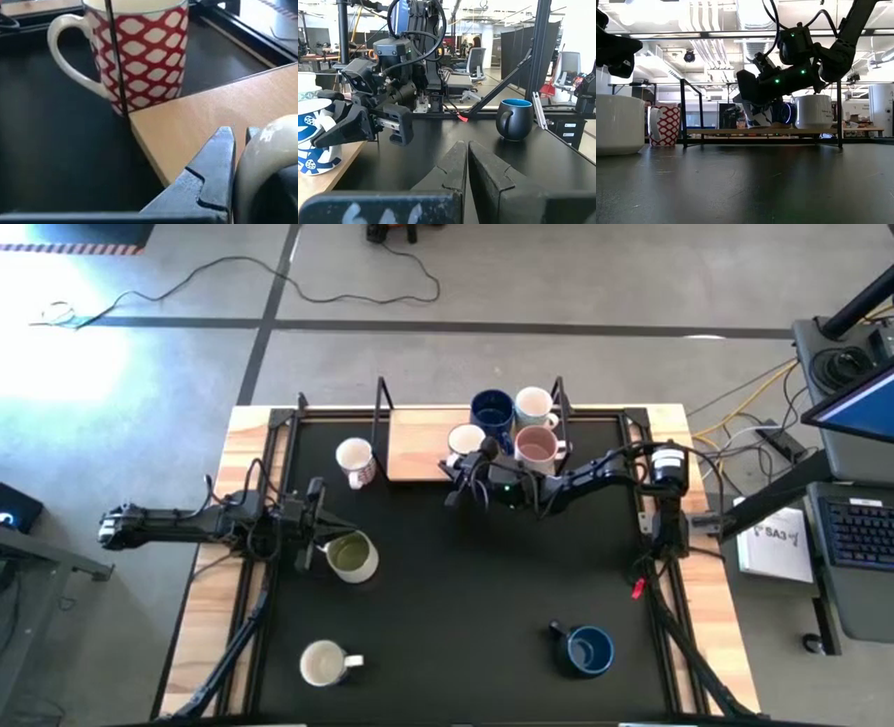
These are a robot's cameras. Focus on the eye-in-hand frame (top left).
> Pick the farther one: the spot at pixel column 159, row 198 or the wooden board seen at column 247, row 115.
the wooden board seen at column 247, row 115
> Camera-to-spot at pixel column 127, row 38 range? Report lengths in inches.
10.3 inches
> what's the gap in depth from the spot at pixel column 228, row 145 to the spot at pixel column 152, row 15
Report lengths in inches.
6.5 inches
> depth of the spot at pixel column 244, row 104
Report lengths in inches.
10.1 inches
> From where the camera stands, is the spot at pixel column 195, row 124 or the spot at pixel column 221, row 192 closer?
the spot at pixel column 221, row 192
